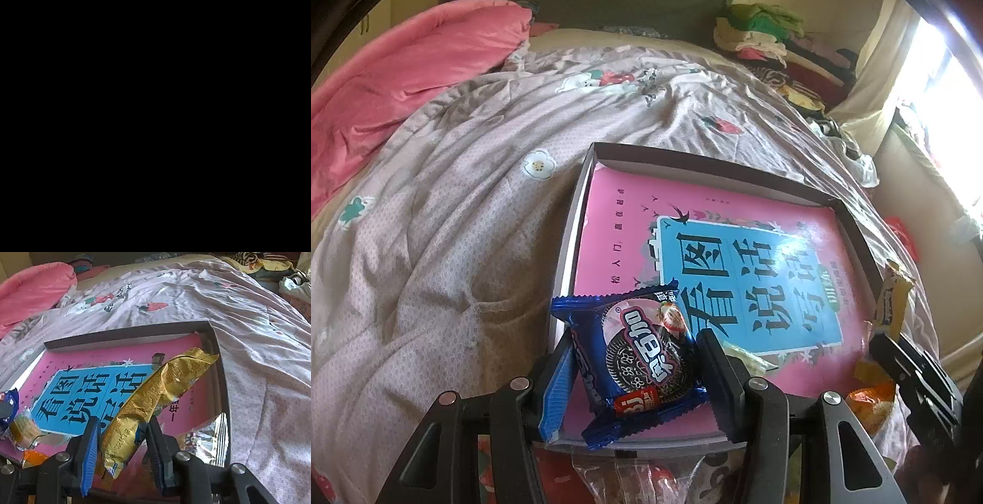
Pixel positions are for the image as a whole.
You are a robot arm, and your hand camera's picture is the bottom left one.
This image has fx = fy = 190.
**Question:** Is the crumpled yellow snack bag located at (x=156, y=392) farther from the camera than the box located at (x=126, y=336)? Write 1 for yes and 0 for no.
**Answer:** 0

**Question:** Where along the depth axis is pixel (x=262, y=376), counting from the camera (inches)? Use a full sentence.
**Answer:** The distance from the camera to pixel (x=262, y=376) is 7.3 inches.

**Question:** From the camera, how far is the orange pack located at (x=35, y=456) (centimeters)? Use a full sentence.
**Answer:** In camera coordinates, the orange pack located at (x=35, y=456) has a depth of 10.1 centimeters.

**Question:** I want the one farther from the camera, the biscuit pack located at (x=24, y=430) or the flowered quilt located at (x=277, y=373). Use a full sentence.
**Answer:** Between the biscuit pack located at (x=24, y=430) and the flowered quilt located at (x=277, y=373), the one lying at greater depth is the flowered quilt.

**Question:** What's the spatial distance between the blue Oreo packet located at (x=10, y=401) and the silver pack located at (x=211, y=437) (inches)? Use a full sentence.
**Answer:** The straight-line distance between the blue Oreo packet located at (x=10, y=401) and the silver pack located at (x=211, y=437) is 8.6 inches.

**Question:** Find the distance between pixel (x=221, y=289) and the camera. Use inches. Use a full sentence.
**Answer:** From the lens, pixel (x=221, y=289) is about 17.9 inches away.

